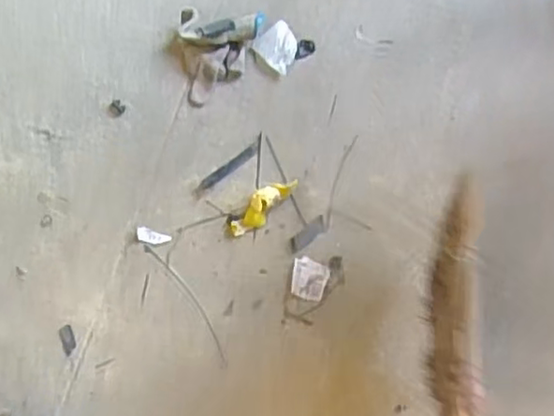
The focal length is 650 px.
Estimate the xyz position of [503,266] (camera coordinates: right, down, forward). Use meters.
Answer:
(0.383, 0.099, 1.115)

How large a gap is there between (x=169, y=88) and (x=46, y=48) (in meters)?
0.209

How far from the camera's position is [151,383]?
3.424 ft

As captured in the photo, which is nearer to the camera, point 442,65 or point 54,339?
point 54,339

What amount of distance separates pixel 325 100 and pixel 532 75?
0.363 m

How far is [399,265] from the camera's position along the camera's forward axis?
107.7cm

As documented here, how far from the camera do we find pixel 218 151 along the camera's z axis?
1062mm

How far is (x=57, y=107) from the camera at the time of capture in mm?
1046

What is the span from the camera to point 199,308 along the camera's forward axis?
1056 mm

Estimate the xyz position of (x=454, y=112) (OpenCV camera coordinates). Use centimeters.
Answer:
(30.1, -16.1, 111.8)

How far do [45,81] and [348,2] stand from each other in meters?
0.516

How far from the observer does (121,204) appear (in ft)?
3.415

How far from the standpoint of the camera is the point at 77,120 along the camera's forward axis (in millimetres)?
1045

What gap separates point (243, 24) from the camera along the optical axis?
1050 mm

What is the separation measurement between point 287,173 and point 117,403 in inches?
17.99

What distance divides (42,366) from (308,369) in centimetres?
41.9

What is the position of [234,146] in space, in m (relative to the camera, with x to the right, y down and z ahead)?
(-0.070, -0.100, 1.066)

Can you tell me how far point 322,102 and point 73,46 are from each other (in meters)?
0.417

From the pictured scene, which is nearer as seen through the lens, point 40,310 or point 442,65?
point 40,310

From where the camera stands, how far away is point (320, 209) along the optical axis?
3.534ft
